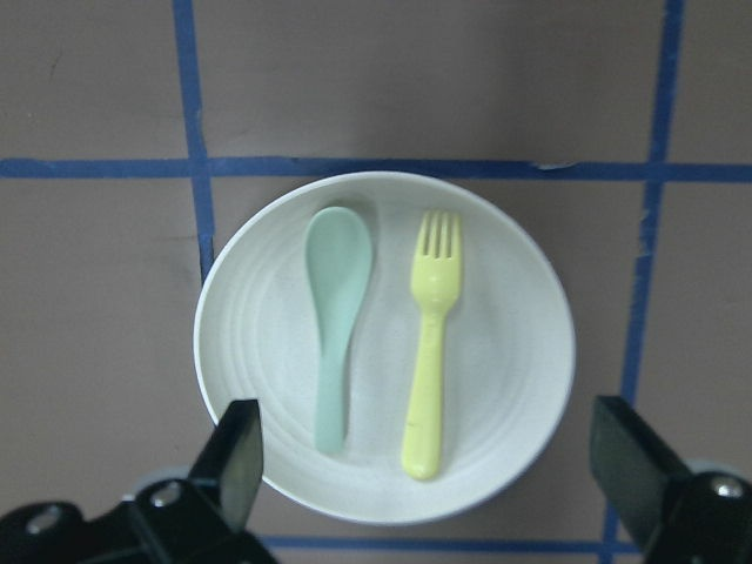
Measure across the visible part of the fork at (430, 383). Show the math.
Physical size ~ 15.6 cm
Edges: (425, 479), (440, 210)
Size in pixels = sqrt((440 - 425)**2 + (479 - 210)**2) = 269 px
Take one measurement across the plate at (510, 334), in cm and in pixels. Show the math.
Physical size ~ 20.2 cm
Edges: (268, 205), (505, 485)
Size in pixels = sqrt((505 - 268)**2 + (485 - 205)**2) = 367 px
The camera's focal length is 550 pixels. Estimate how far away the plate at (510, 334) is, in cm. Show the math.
Distance = focal length * physical size / size in pixels = 550 * 20.2 / 367 = 30.3 cm
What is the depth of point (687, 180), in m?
0.29
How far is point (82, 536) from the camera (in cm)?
9.4
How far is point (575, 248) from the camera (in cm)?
30.0
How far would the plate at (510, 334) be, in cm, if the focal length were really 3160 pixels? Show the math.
Distance = focal length * physical size / size in pixels = 3160 * 20.2 / 367 = 173.9 cm
